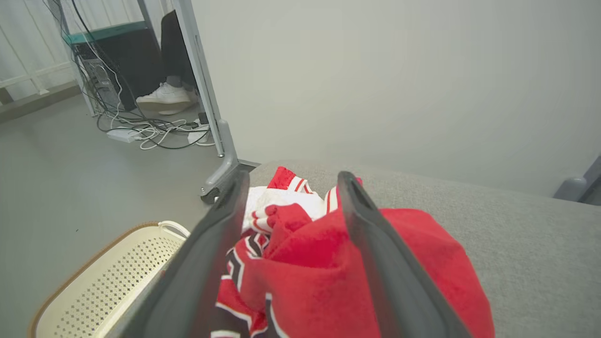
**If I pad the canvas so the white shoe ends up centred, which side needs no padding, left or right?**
right

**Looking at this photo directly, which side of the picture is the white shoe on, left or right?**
left

